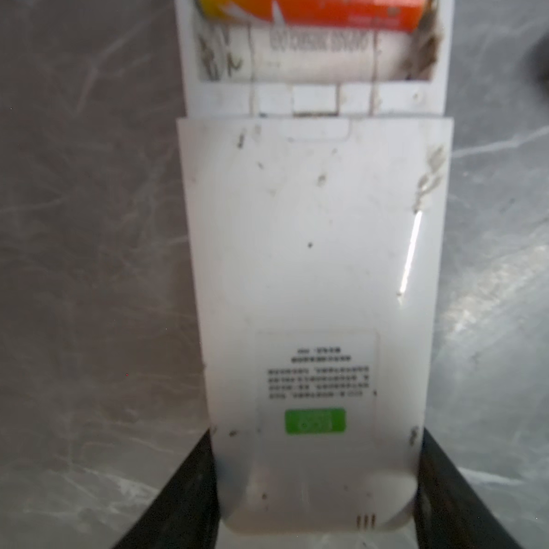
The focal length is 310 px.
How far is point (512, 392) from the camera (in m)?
0.095
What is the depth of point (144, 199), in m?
0.093
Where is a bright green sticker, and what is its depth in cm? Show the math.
Location: (315, 420)
Opposite edges: (285, 422), (345, 420)
Apparent size = sqrt((345 - 285)**2 + (422 - 420)**2) = 60 px
True size ~ 1.4 cm
Depth = focal length * true size / apparent size = 310 * 1.4 / 60 = 7.2 cm
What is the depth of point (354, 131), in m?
0.062
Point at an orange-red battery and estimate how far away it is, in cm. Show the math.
Location: (395, 12)
Opposite edges: (203, 12), (425, 12)
Apparent size = 425 - 203 = 222 px
True size ~ 4.4 cm
Depth = focal length * true size / apparent size = 310 * 4.4 / 222 = 6.1 cm
